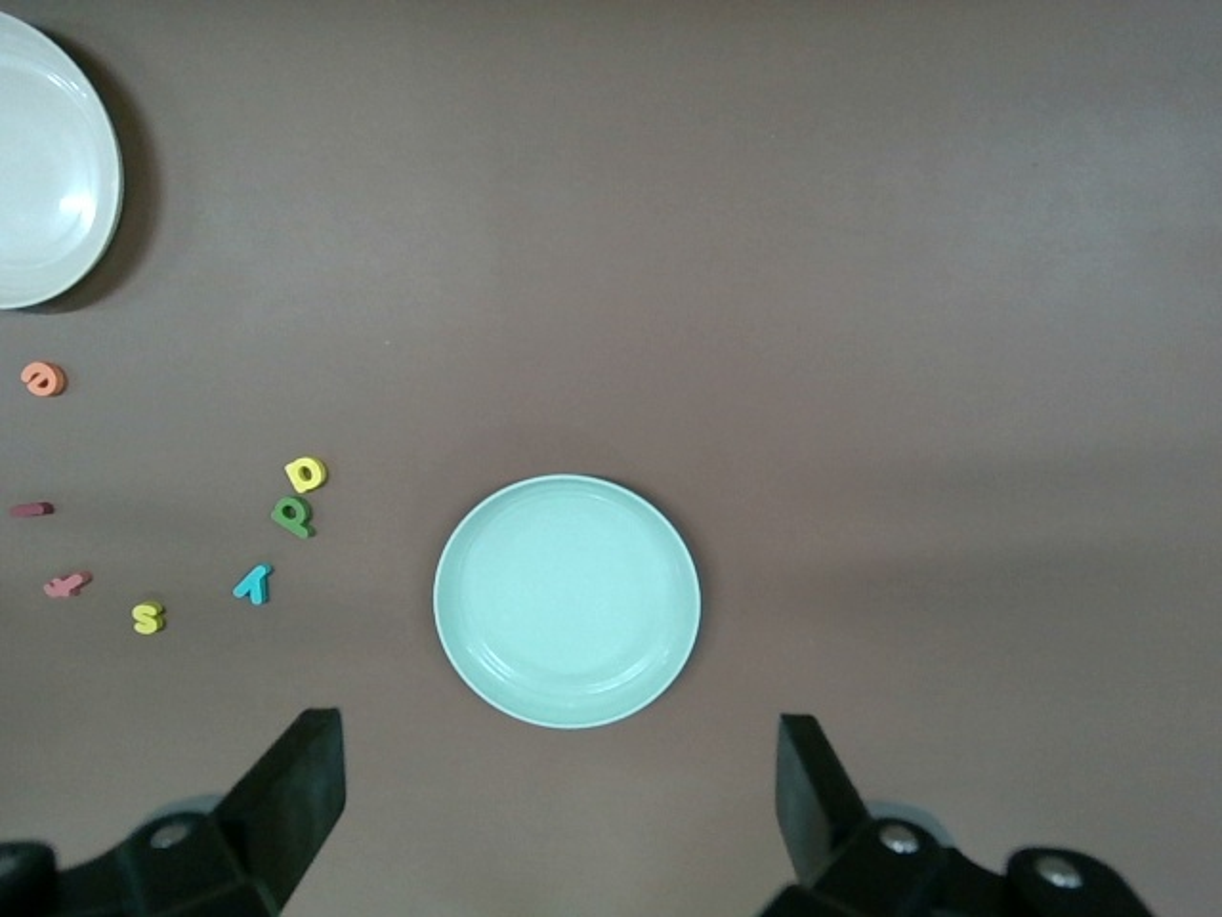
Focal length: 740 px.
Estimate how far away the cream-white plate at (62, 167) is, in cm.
49.3
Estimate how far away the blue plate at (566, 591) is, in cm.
55.6
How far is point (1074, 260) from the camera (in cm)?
51.2
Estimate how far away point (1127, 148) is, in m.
0.50
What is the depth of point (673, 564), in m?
0.55
